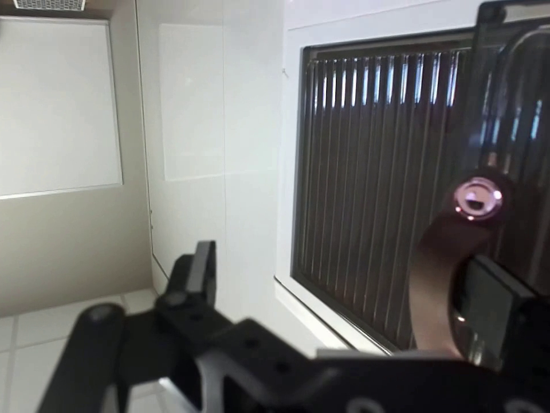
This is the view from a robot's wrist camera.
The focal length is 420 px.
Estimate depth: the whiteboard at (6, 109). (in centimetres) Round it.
201 cm
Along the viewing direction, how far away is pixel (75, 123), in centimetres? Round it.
215 cm
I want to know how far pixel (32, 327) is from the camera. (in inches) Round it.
85 in
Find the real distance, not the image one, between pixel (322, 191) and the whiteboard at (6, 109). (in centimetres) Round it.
221 cm
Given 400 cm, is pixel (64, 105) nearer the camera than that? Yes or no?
yes
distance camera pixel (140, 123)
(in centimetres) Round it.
230 cm
